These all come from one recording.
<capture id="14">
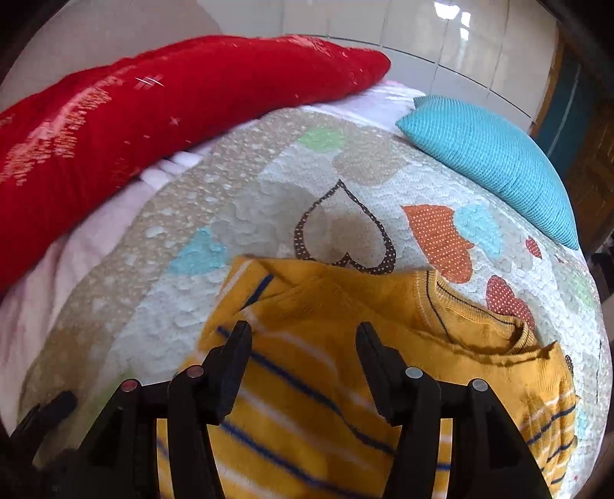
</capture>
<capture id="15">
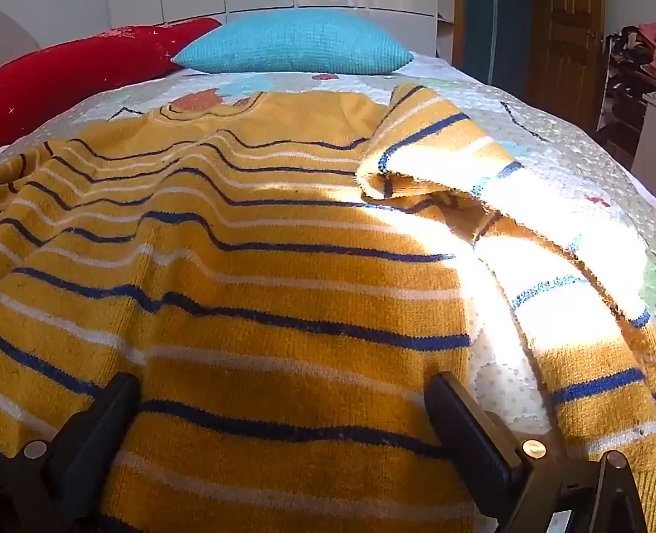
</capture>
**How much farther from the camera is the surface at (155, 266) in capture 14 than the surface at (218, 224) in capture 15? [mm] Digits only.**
27

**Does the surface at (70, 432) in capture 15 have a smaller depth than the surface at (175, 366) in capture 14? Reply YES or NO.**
YES

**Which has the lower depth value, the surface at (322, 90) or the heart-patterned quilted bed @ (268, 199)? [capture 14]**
heart-patterned quilted bed @ (268, 199)

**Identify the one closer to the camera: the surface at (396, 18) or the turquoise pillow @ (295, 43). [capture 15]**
turquoise pillow @ (295, 43)

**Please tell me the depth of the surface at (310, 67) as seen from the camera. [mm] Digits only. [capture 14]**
362

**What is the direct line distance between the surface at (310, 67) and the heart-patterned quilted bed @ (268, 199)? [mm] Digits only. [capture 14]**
364

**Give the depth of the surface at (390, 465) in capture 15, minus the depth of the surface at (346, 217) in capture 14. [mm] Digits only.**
-152

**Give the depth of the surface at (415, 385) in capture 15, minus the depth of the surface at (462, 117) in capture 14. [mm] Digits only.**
-154

